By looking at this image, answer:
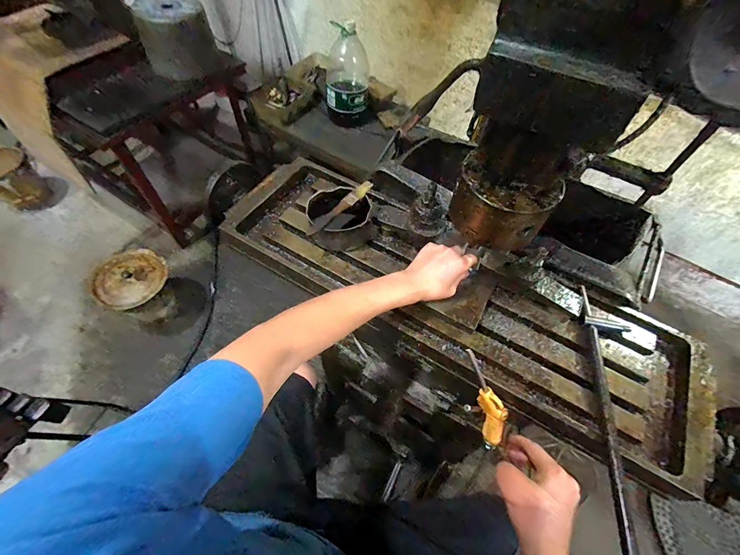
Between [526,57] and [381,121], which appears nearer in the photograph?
[526,57]

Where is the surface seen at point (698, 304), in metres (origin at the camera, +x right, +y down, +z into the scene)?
(1.625, 0.135, 1.655)

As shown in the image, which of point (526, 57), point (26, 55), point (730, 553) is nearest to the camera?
point (526, 57)

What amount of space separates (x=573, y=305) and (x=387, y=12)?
1.549 m

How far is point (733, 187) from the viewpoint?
4.009 ft

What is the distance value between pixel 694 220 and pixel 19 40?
8.896 feet

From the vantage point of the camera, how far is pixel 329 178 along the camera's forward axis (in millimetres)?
726

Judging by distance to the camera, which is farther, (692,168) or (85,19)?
(85,19)

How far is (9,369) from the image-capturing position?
1.290 metres

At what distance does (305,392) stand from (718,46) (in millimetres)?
696

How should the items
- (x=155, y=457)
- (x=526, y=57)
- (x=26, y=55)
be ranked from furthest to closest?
(x=26, y=55)
(x=526, y=57)
(x=155, y=457)

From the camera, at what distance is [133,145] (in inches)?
80.99

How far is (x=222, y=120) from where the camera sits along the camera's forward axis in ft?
7.705

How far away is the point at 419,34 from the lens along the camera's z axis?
4.945ft

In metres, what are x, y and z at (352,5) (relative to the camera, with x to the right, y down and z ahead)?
(-0.085, -1.290, 1.589)

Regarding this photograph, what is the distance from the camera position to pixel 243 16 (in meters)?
1.717

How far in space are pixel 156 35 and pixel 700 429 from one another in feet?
5.483

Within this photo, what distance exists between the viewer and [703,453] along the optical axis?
442 mm

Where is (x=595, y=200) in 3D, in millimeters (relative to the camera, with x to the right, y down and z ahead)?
(481, -163, 714)

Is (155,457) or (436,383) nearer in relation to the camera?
(155,457)

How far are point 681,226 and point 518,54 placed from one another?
5.429 ft

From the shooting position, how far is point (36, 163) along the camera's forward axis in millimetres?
1798

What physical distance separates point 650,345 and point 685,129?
3.716 ft
